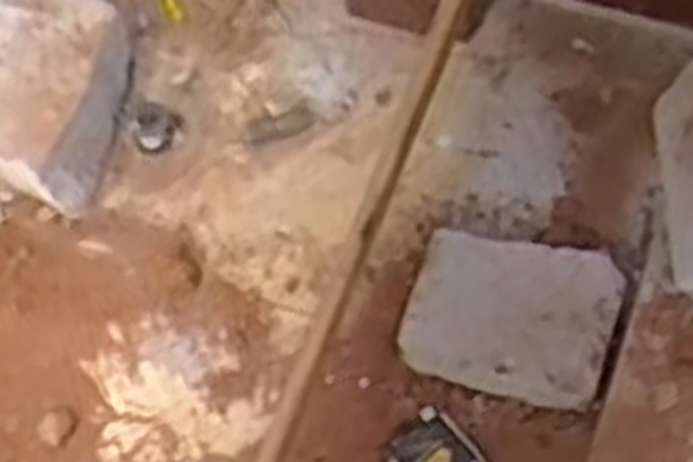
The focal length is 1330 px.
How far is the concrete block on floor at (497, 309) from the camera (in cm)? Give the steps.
Endpoints: (411, 290), (611, 341)
Real span ≈ 20.9 cm
Apparent span = √((611 − 411)² + (341 − 290)²) = 206 px
Distance = focal length × real span ÷ apparent span = 1330 × 20.9 ÷ 206 = 134.9 cm
